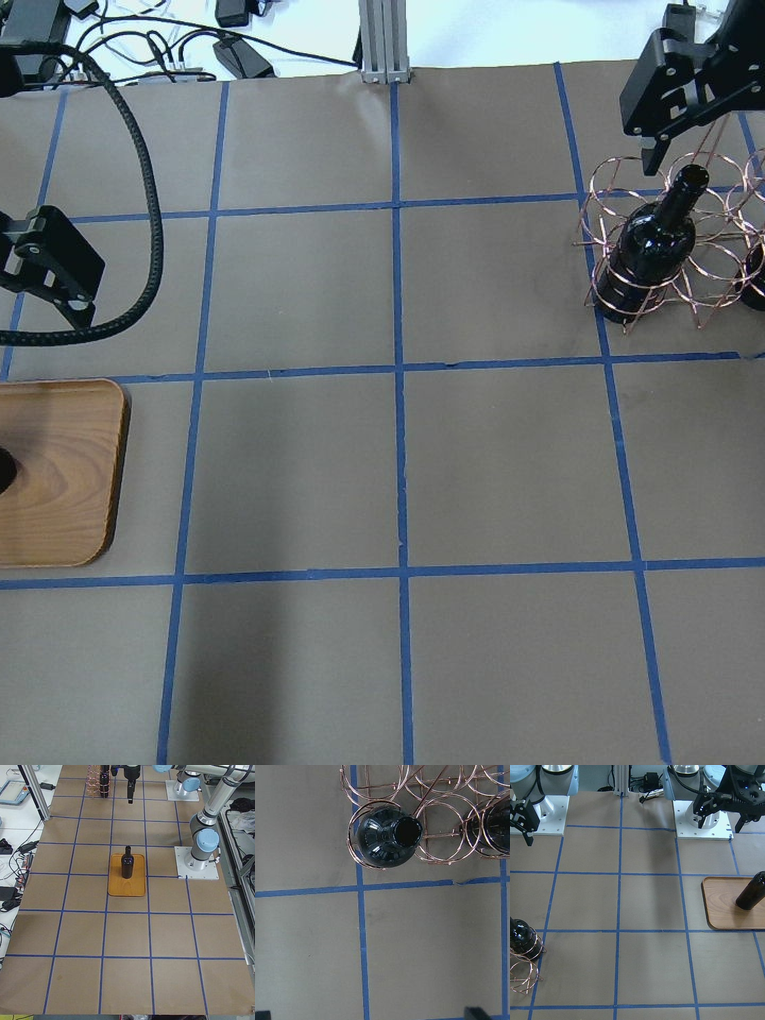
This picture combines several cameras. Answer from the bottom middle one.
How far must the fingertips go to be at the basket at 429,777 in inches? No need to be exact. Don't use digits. seventeen inches
